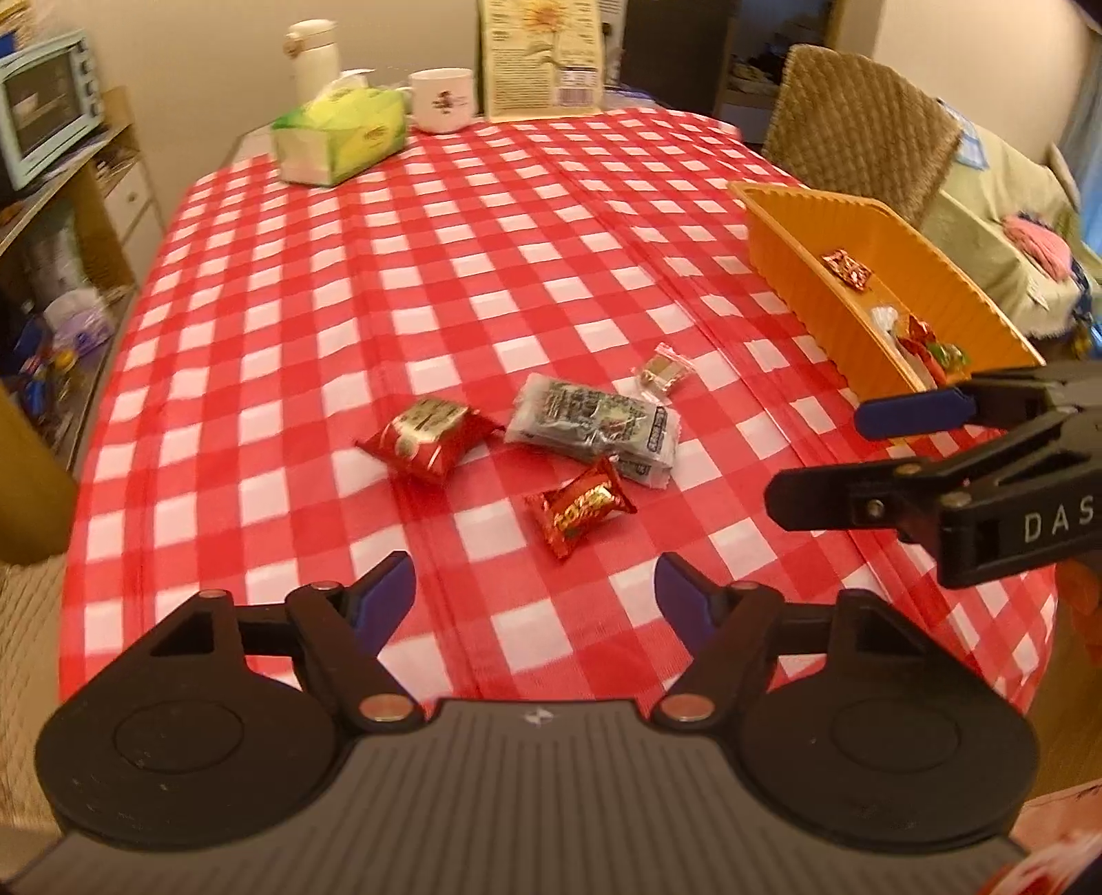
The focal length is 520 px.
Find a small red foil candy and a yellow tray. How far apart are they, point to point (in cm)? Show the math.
Small red foil candy: at (568, 511), depth ≈ 23.3 cm
Yellow tray: at (801, 281), depth ≈ 33.6 cm
Gap across the image ≈ 23.6 cm
Depth gap = 33.6 − 23.3 = 10.3 cm
Total distance = √(gap across the image² + depth gap²) = √(23.6² + 10.3²) = 25.7 cm
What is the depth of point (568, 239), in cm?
41.4
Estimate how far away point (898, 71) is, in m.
1.320
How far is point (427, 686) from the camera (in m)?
0.191
